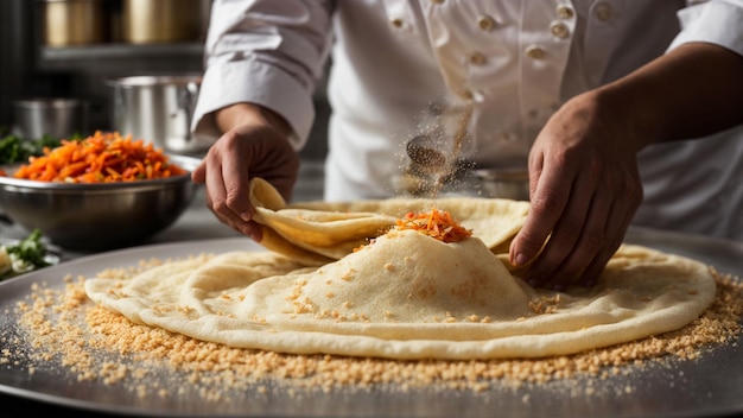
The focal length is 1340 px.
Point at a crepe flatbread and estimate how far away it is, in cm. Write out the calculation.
Pixel: (408, 301)
Opposite edges: (90, 296), (707, 301)
Size in the image = sqrt((707 - 90)**2 + (301 - 296)**2) = 617 px
Physical size ~ 56.1 cm
Depth = focal length * physical size / size in the image = 1340 * 56.1 / 617 = 121.8 cm
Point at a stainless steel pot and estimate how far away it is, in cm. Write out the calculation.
Pixel: (157, 111)
Opposite edges: (108, 82), (207, 144)
Size in the image = sqrt((207 - 108)**2 + (144 - 82)**2) = 117 px
Physical size ~ 17.6 cm
Depth = focal length * physical size / size in the image = 1340 * 17.6 / 117 = 201.6 cm
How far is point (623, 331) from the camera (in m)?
1.16
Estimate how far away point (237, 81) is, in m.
1.54
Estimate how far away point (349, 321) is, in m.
1.18
